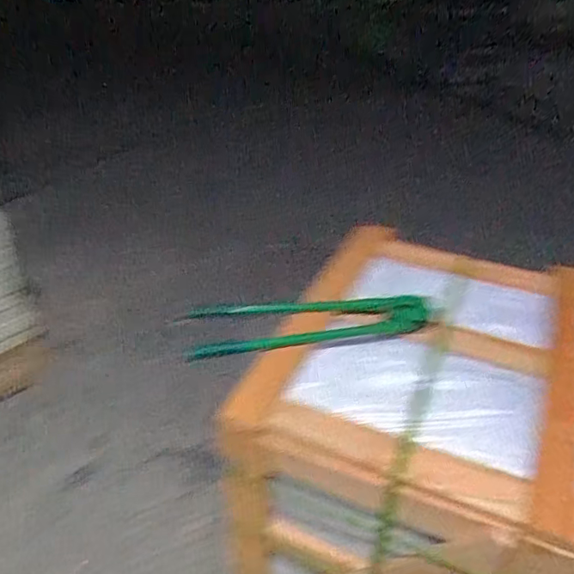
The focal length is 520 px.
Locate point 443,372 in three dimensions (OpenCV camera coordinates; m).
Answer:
(0.310, 0.169, 1.031)

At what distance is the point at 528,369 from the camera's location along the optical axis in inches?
41.37

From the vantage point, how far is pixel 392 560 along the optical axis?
93.7 centimetres

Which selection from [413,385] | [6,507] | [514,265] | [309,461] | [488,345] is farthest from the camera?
[6,507]

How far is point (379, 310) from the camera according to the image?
45.61 inches

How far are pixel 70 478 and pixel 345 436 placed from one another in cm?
121.0

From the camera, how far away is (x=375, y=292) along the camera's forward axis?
1.416 meters

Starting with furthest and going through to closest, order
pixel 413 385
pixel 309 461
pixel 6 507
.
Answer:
pixel 6 507 > pixel 413 385 > pixel 309 461

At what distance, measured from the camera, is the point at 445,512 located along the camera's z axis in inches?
31.94

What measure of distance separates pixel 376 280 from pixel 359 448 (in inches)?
24.19

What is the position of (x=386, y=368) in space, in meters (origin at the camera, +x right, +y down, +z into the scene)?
(0.196, 0.160, 1.032)

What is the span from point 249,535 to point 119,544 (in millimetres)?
561

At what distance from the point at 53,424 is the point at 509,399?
1.567 meters

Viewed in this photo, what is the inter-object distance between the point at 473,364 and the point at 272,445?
446 millimetres

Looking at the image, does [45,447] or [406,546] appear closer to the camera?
[406,546]

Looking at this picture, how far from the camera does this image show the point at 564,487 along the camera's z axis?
0.837 meters

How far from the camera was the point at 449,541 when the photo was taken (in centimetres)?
84.2

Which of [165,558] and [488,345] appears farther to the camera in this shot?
[165,558]

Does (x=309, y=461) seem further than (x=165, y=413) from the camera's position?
No

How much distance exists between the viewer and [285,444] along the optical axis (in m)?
0.900

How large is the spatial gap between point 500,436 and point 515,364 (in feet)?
0.705

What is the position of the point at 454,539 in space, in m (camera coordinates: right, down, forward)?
(0.267, 0.402, 0.834)

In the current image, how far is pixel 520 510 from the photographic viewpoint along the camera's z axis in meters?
0.803
